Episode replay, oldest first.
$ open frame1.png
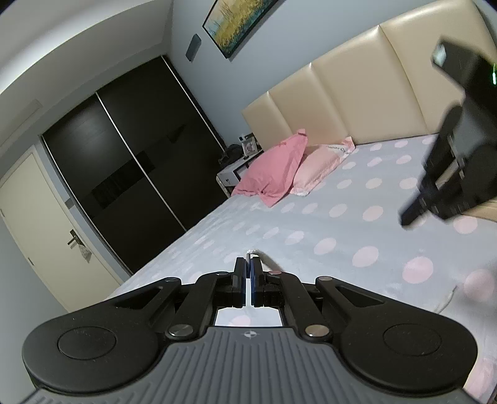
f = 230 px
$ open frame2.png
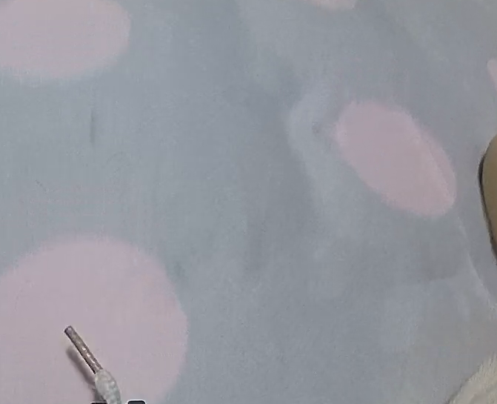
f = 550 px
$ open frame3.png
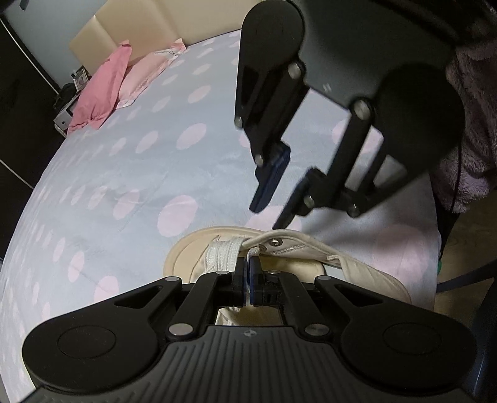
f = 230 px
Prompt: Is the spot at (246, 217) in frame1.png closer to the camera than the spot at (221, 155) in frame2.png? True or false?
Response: False.

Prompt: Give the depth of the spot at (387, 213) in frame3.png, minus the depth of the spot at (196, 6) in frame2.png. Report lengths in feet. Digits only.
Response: -0.3

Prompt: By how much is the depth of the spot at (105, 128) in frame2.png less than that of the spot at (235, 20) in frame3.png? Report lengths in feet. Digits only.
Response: 1.7

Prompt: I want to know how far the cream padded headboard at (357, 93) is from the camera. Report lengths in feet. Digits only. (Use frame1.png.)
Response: 3.1

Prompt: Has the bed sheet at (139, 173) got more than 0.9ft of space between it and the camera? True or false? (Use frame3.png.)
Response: True.

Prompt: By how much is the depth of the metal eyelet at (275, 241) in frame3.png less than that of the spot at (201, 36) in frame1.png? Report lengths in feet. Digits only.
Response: 4.7

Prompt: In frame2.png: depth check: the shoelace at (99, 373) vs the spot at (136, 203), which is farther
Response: spot at (136, 203)

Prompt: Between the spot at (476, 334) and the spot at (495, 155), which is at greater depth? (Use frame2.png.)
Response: spot at (495, 155)

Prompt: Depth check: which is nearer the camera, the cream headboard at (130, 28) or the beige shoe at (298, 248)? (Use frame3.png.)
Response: beige shoe

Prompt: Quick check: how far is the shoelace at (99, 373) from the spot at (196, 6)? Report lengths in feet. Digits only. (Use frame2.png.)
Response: 0.7

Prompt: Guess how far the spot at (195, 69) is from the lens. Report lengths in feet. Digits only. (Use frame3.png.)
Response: 2.2

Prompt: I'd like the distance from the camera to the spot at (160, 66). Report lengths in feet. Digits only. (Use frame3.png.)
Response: 2.8

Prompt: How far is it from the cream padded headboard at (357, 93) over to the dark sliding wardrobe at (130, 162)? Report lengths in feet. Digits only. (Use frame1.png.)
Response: 7.3

